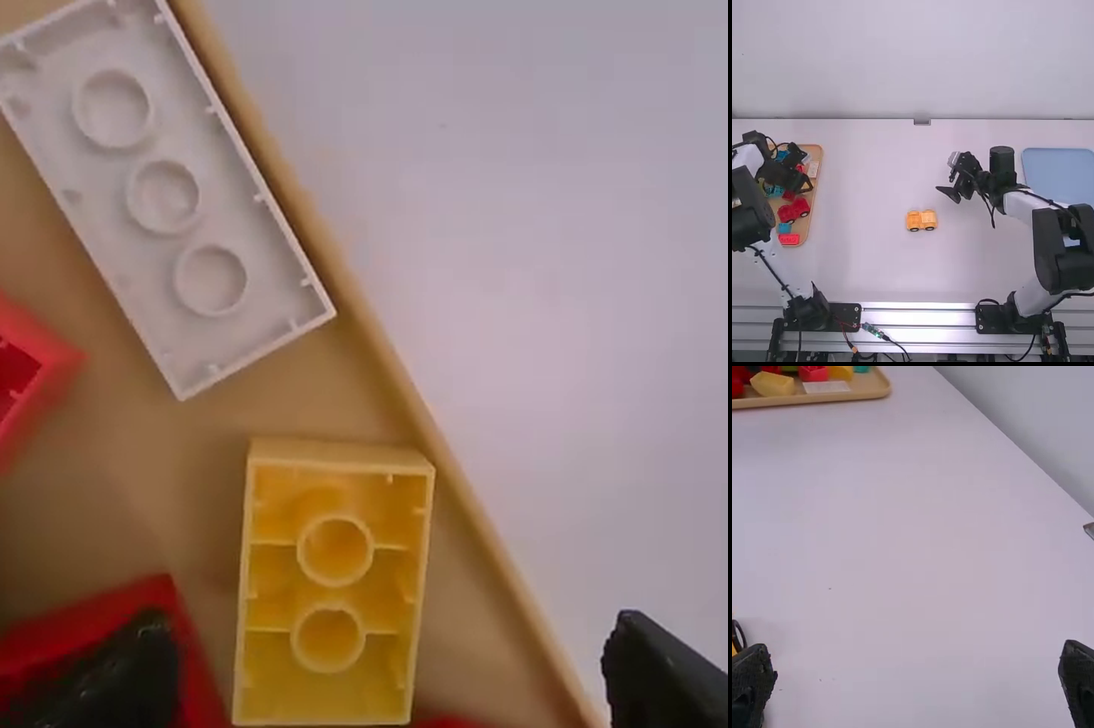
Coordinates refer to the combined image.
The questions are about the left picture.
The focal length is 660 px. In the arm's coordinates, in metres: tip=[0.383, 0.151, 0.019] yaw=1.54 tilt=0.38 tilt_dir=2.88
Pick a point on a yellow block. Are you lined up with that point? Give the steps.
Yellow block: pixel (330, 581)
Going straight down, the gripper lands at: (379, 595)
Error right in the image ≈ -0.009 m
Error up in the image ≈ 0.004 m
Image right, in the arm's axes = (cos(yaw), sin(yaw)) = (cos(1.54), sin(1.54)) = (0.031, 1.000)
Image up, in the arm's axes = (-sin(yaw), cos(yaw)) = (-1.000, 0.031)
Move = error right · image right + error up · image up = -0.009 · (0.031, 1.000) + 0.004 · (-1.000, 0.031) = (-0.004, -0.009) m
New position = tip + move = (0.383, 0.151) + (-0.004, -0.009) = (0.379, 0.142) m
Distance to move = √((-0.004)² + (-0.009)²) = 0.010 m
Lined up (within 0.02 m)? 0.010 < 0.02, so yes
